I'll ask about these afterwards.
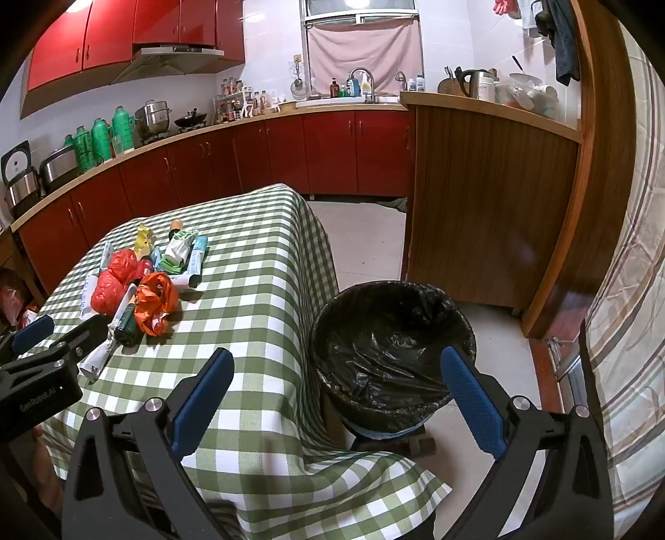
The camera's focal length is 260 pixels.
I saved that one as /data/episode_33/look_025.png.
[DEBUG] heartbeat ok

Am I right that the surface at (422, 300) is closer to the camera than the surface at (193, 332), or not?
No

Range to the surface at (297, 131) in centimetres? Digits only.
166.1

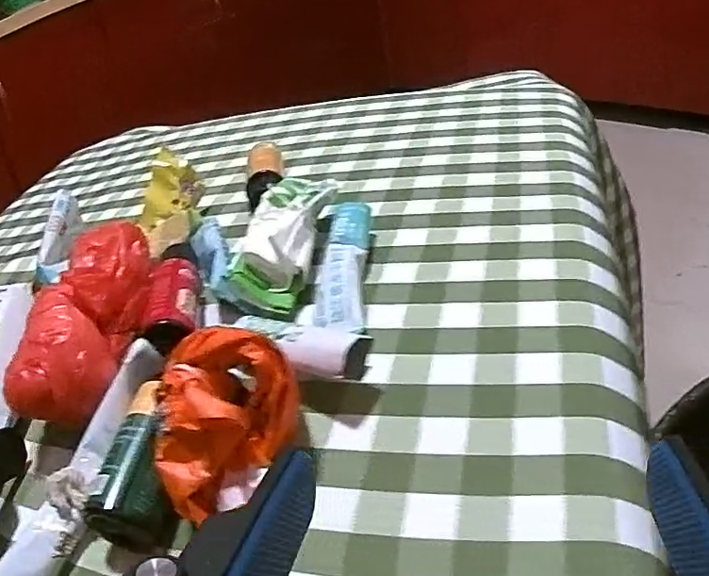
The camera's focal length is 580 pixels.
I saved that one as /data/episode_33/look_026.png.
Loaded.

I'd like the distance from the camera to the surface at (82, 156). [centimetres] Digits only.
54.8

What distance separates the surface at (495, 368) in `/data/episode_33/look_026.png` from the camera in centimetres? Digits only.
18.5

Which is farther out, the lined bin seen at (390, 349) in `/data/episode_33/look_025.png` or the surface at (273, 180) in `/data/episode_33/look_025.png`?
surface at (273, 180) in `/data/episode_33/look_025.png`

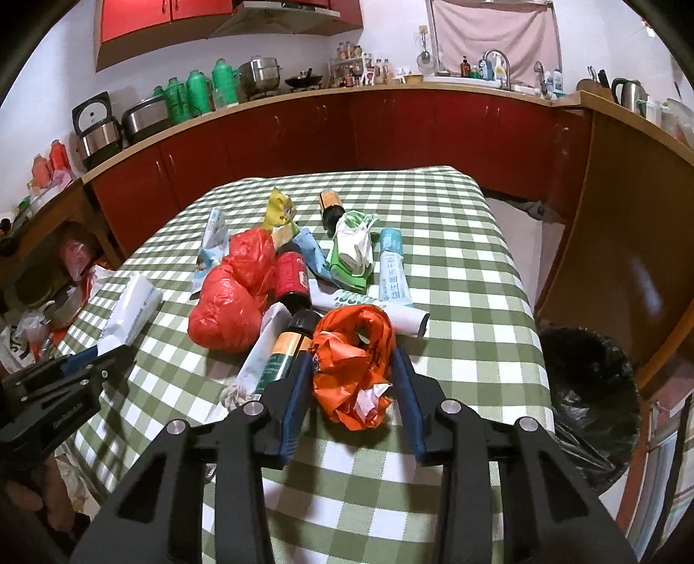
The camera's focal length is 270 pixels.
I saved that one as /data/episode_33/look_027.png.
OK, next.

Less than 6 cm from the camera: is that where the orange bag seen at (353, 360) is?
No

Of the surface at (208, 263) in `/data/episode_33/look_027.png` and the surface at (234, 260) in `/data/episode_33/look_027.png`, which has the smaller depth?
surface at (234, 260) in `/data/episode_33/look_027.png`

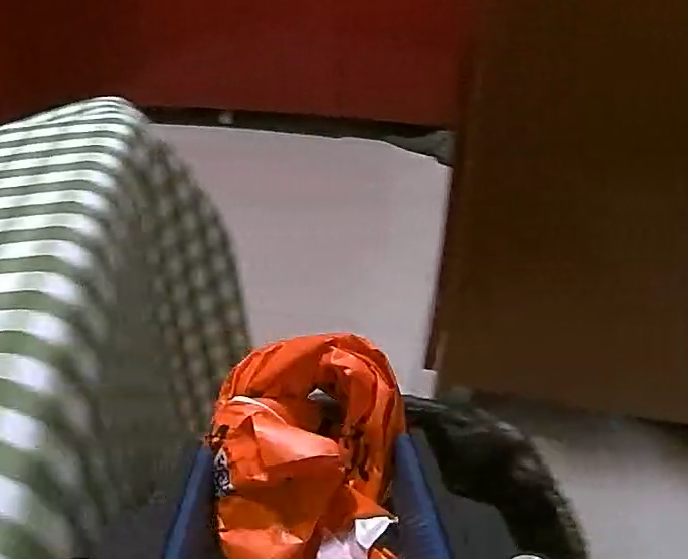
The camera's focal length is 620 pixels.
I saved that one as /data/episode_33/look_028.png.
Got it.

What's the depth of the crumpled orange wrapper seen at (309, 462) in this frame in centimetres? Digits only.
10.6

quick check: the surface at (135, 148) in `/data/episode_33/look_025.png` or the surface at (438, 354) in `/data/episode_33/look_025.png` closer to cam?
surface at (438, 354) in `/data/episode_33/look_025.png`

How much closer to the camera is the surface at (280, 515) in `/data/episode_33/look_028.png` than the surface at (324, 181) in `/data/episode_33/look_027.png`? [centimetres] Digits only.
28.0

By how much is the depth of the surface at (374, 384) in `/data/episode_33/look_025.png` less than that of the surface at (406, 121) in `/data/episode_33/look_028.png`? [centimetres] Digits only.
150.4

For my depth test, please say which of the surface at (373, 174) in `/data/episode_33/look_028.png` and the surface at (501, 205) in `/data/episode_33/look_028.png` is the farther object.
surface at (373, 174) in `/data/episode_33/look_028.png`

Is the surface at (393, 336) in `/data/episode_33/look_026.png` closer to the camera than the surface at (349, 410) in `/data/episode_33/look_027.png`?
No

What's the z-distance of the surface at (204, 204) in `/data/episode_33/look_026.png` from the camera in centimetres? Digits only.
35.2

